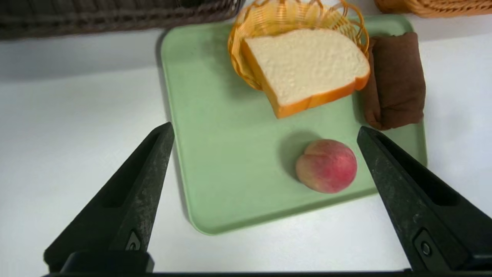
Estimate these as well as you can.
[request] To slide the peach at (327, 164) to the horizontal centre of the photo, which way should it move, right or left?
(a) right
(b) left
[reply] (b) left
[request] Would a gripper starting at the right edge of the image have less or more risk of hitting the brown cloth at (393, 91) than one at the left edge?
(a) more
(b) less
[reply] (a) more
